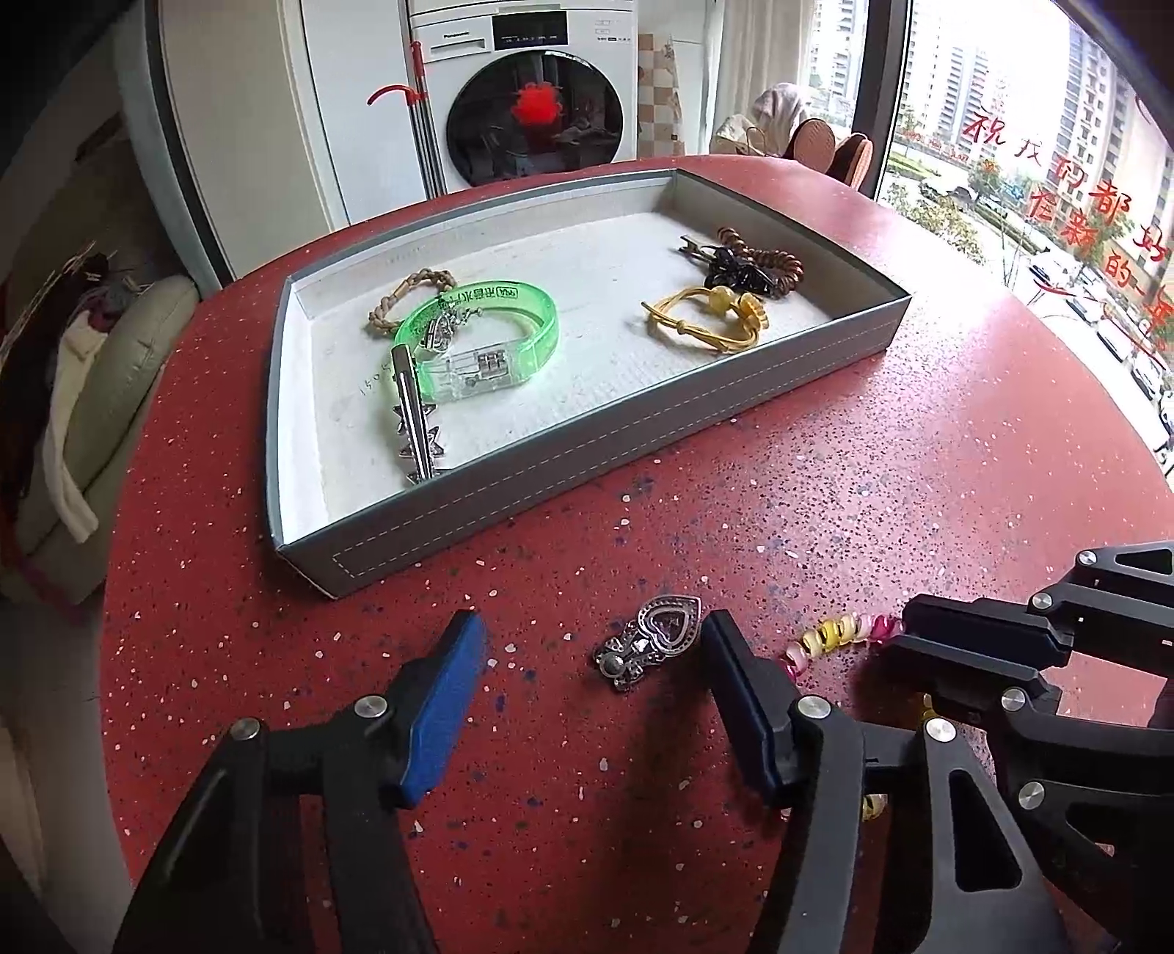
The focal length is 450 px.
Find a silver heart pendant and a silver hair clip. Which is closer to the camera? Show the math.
Silver heart pendant: at (650, 650), depth ≈ 11.9 cm
Silver hair clip: at (415, 419), depth ≈ 15.3 cm
Compare the depths: 11.9 < 15.3
Closer: silver heart pendant
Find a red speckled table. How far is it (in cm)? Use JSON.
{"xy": [661, 808], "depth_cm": 9.8}
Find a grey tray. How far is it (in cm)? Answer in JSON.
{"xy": [587, 450], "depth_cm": 13.8}
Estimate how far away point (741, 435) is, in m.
0.17
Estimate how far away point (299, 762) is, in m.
0.06
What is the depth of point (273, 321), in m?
0.24
